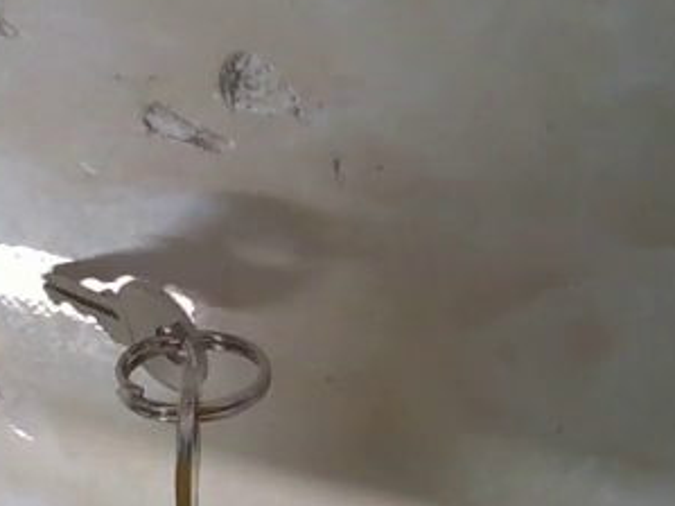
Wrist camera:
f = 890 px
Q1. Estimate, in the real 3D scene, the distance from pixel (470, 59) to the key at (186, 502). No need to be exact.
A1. 0.07 metres.

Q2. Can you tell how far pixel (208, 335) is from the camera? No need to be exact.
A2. 0.11 metres.

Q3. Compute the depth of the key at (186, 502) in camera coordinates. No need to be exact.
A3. 0.12 metres.

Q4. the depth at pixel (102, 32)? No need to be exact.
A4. 0.10 metres.

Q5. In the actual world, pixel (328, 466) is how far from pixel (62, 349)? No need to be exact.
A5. 0.04 metres.

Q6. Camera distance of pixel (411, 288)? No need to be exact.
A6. 0.11 metres.

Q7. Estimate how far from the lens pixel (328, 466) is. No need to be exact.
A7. 0.12 metres.

